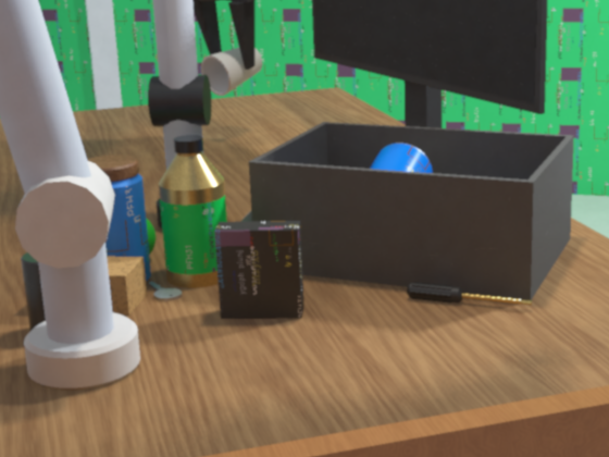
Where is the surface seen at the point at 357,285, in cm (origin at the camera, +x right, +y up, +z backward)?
(5.4, -5.9, -111.9)

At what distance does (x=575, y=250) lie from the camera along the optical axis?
119.2 centimetres

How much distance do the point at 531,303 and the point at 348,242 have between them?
0.657 feet

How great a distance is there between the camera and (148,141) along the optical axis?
1787 mm

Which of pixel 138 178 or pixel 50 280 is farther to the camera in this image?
pixel 138 178

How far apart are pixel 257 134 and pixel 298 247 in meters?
0.810

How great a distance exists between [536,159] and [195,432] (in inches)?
22.11

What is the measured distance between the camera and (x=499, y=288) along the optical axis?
1068mm

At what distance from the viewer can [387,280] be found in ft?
3.661

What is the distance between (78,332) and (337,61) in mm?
848

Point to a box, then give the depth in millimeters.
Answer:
(260, 270), 1030 millimeters

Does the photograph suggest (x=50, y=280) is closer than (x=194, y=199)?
Yes

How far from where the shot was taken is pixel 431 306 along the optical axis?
1057 millimetres

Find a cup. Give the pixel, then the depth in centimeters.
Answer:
(228, 70), 167.5 centimeters

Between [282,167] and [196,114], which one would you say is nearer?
[282,167]

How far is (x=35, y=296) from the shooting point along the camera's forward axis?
39.51 inches

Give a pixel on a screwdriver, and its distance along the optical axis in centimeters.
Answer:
[451,294], 105.4 centimeters

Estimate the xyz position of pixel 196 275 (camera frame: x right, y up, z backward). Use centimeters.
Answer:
(-11.2, -4.9, -112.8)

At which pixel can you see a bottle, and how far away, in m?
(191, 214), 1.108 m

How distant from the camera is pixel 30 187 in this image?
2.879ft

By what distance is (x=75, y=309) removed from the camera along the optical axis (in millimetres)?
910
